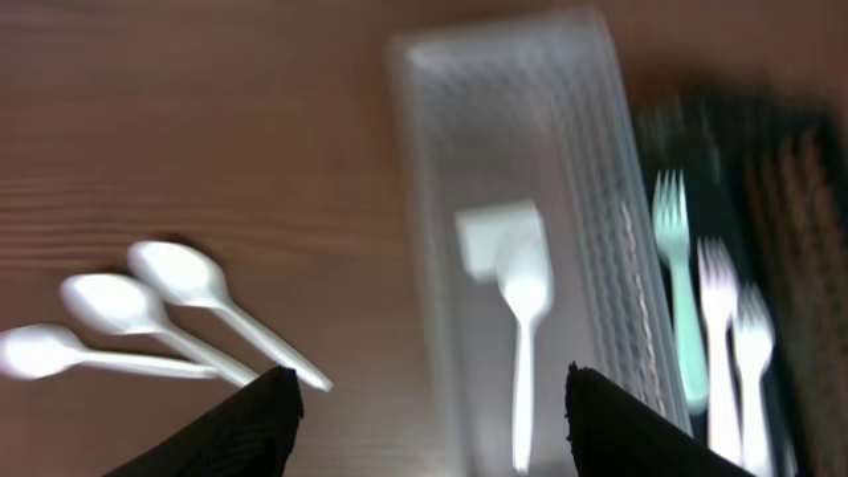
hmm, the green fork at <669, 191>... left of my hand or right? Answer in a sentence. The green fork is positioned to the gripper's right.
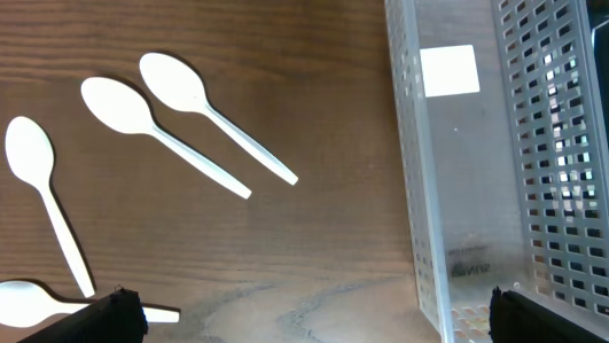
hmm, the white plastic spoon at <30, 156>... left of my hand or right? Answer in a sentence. The white plastic spoon at <30, 156> is positioned to the gripper's left.
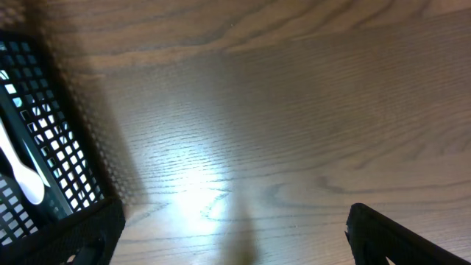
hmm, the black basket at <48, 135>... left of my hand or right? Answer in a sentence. The black basket is positioned to the gripper's left.
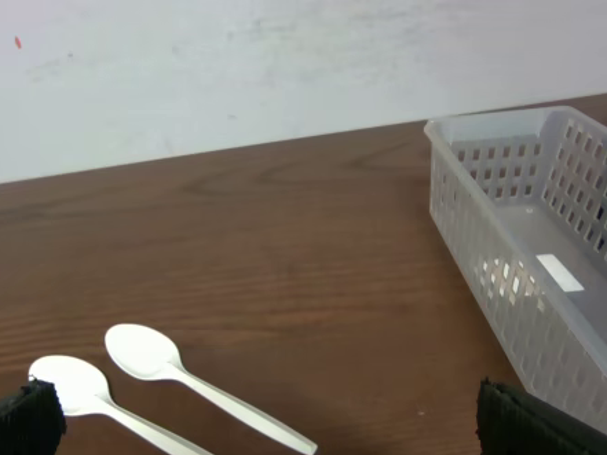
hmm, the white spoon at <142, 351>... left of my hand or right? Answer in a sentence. The white spoon at <142, 351> is positioned to the gripper's left.
